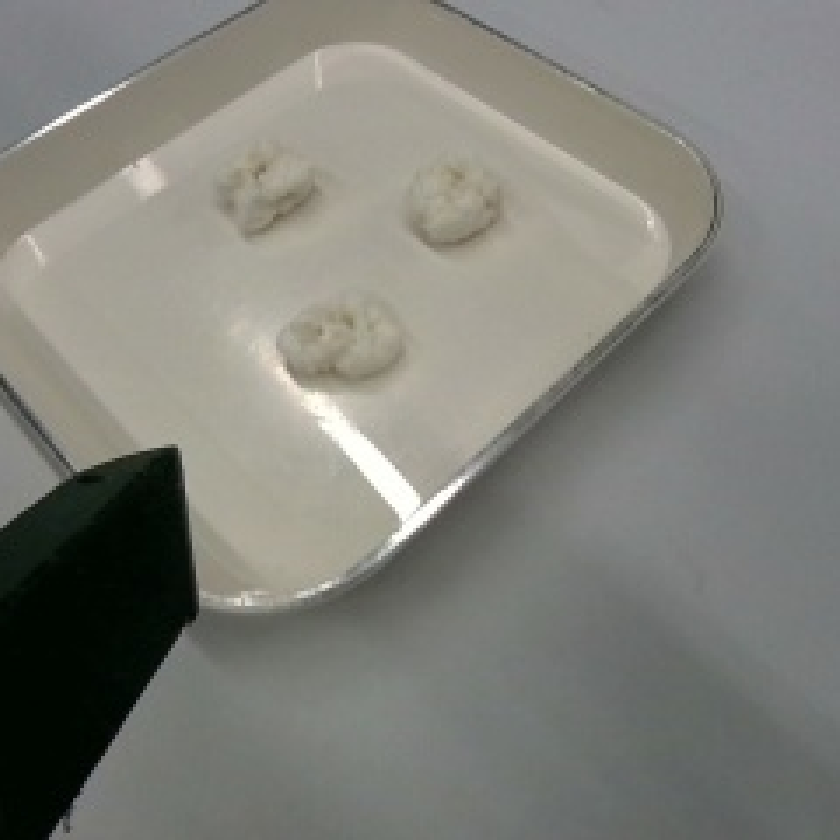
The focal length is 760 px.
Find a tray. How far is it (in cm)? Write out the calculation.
Pixel: (120, 306)
Endpoints: (71, 467), (516, 46)
Apparent span = sqrt((516 - 71)^2 + (467 - 46)^2) = 613 px
Physical span: about 15.1 cm
Distance = focal length * physical span / apparent span = 760 * 15.1 / 613 = 18.7 cm
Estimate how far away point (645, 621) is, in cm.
14.3
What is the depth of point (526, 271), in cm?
18.3
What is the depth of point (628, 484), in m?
0.158
